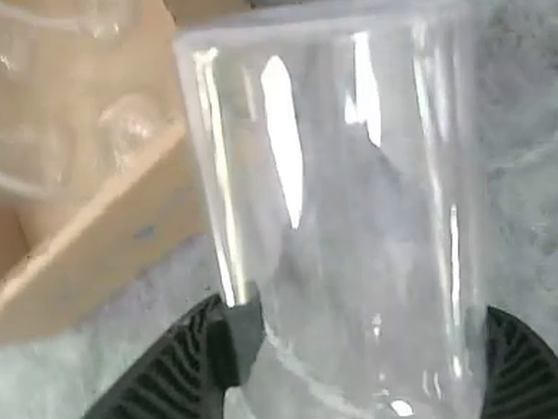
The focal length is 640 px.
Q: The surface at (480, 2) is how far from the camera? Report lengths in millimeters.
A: 177mm
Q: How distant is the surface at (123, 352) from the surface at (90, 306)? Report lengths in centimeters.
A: 2.3cm
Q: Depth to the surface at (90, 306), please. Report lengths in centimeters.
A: 27.6cm
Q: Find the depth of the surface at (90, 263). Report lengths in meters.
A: 0.231m
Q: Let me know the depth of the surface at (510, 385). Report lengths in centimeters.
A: 10.1cm
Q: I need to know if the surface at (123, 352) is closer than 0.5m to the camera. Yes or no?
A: yes
